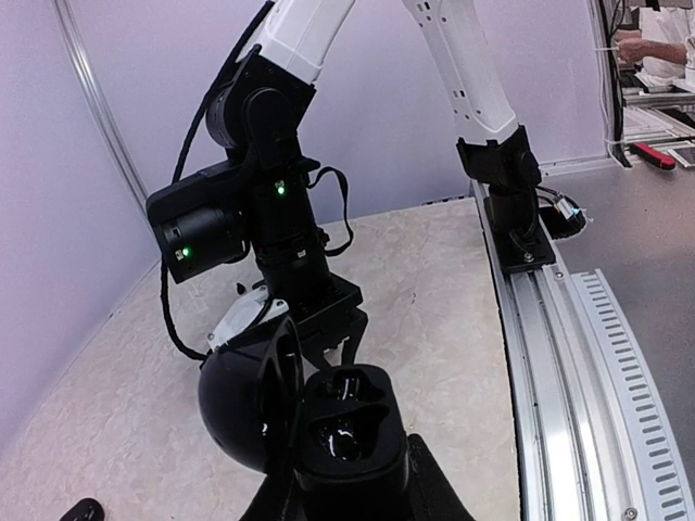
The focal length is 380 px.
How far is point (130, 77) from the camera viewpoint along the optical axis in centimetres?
67.8

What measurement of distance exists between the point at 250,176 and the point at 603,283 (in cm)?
37.3

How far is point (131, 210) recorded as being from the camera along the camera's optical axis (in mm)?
820

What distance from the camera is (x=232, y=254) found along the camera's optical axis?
0.280 metres

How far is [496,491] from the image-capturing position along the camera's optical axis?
0.232m

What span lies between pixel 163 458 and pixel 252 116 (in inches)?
13.89

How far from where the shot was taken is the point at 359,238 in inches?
24.61

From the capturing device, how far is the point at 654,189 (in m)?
0.463

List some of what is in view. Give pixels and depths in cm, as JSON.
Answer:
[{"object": "open charging case", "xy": [345, 418], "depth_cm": 7.9}]

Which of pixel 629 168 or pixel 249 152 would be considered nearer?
pixel 249 152

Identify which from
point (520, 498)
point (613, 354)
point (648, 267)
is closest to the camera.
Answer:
point (520, 498)

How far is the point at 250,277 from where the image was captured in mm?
623

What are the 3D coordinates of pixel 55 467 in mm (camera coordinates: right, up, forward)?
(-391, -275, 354)

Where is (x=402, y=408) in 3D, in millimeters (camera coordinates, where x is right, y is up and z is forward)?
(48, -133, 326)

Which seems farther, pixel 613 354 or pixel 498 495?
pixel 613 354

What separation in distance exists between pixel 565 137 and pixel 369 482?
730 millimetres

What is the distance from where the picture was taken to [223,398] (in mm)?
76

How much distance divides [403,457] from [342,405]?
20mm
